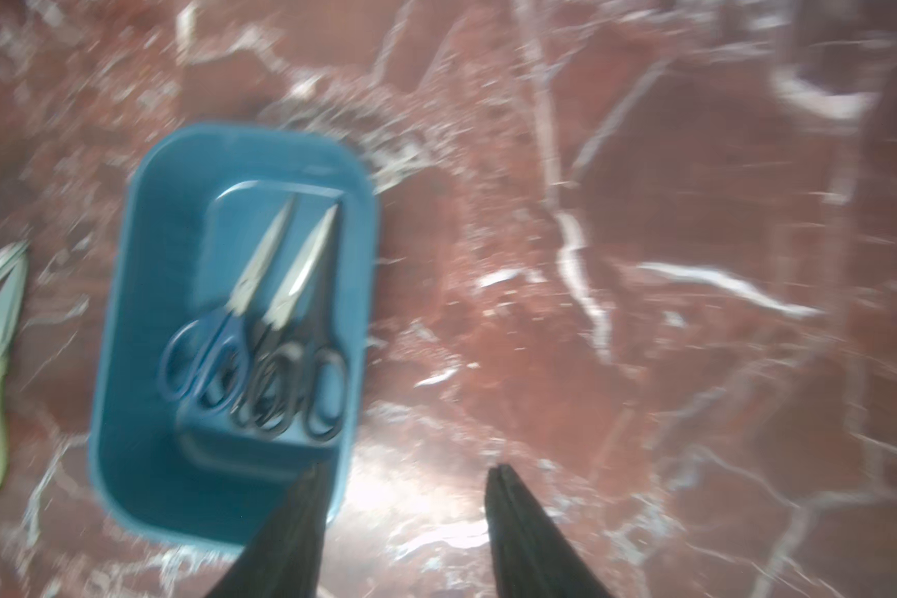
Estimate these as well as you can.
How far do I need to slide sideways to line up with the blue handle at [219, 326]? (Unit: cm) Roughly 13.8 centimeters to the left.
distance from fingertips to the blue-handled scissors at [195, 377]? (Unit: cm) That's about 21.7 centimeters.
Would a 6 centimeters advance of the TCP along its approach vector fall short of the blue handle at [219, 326]? Write 1 for yes and 0 for no. 1
